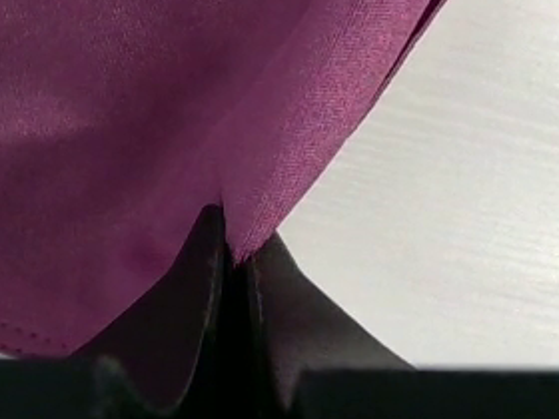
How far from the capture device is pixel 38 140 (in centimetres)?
16.9

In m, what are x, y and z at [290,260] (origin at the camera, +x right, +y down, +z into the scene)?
(0.002, 0.007, 0.120)

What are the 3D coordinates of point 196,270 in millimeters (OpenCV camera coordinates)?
(-12, 9, 114)

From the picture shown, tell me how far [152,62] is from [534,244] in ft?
0.369

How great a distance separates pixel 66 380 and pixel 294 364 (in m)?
0.048

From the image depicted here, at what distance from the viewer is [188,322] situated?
0.309ft

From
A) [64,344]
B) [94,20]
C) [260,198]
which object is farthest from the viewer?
[64,344]

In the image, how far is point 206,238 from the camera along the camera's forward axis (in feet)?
0.425

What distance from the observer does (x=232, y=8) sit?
0.552 ft

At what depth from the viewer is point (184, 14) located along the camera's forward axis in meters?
0.167

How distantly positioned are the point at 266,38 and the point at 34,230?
6.8 cm

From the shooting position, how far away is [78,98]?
0.168 m

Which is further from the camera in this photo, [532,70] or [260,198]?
[532,70]

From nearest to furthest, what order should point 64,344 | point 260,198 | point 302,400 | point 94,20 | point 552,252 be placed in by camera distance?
1. point 302,400
2. point 260,198
3. point 94,20
4. point 64,344
5. point 552,252

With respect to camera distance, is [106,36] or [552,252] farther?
[552,252]

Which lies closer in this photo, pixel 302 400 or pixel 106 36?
pixel 302 400

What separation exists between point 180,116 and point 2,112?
0.038 metres

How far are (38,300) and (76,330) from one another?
0.46 inches

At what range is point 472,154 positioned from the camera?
7.82 inches

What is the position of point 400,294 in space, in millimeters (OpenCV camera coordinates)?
(31, 22, 207)

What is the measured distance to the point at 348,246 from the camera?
19.9cm

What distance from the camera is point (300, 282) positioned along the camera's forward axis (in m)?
0.109

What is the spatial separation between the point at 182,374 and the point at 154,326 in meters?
0.017
